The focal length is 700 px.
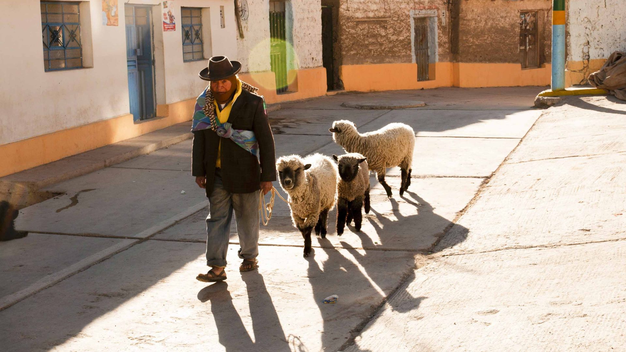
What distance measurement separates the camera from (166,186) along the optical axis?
9.15 metres

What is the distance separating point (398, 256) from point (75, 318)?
273 centimetres

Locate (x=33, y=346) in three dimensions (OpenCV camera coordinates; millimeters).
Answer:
(-1801, 1099, 4500)

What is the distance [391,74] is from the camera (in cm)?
2097

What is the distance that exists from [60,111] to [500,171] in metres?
6.51

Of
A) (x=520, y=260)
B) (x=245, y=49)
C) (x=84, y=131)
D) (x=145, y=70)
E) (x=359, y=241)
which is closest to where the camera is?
(x=520, y=260)

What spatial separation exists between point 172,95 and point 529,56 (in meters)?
13.0

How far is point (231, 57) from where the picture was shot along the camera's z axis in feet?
52.2

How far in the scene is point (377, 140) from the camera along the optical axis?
795cm

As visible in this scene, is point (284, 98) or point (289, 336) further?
point (284, 98)

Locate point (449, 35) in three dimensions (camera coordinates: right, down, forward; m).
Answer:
(4.24, -4.37, 21.73)

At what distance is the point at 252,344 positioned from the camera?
175 inches

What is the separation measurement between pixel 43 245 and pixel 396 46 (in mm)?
15657

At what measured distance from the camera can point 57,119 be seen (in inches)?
413

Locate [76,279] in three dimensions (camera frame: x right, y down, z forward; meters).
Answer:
(-1.96, 0.86, 5.80)

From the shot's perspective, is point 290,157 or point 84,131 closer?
point 290,157

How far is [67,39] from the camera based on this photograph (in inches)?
434

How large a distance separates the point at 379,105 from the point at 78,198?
8.86 m

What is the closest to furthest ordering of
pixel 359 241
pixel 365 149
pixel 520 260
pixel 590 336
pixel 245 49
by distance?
pixel 590 336 < pixel 520 260 < pixel 359 241 < pixel 365 149 < pixel 245 49

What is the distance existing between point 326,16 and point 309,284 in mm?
15864

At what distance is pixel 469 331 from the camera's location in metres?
4.38

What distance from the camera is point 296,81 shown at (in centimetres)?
1883

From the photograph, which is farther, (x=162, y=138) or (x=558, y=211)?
(x=162, y=138)
